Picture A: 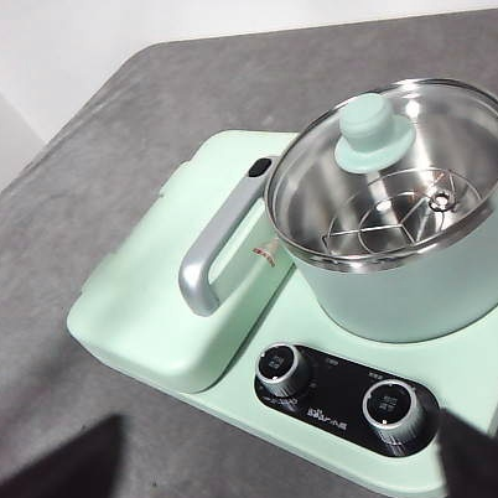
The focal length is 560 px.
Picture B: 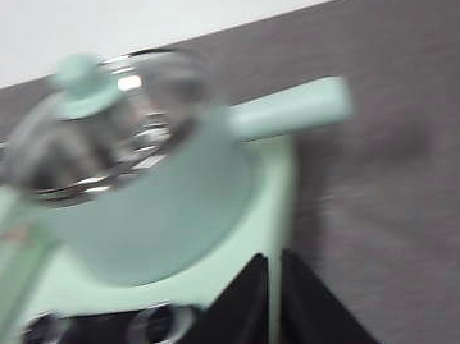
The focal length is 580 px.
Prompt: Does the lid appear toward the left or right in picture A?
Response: right

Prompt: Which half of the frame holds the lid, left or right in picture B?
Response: left

